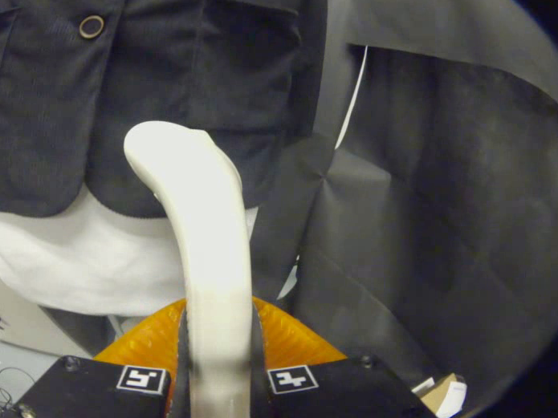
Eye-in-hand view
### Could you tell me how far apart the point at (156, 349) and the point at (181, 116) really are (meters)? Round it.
approximately 0.20 meters

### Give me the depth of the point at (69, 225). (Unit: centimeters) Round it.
approximately 19 centimeters

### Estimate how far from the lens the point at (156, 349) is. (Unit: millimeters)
approximately 77 millimeters

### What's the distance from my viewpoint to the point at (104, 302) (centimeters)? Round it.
approximately 24 centimeters

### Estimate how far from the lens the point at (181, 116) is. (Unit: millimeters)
approximately 194 millimeters

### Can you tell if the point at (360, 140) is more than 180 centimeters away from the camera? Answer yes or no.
no

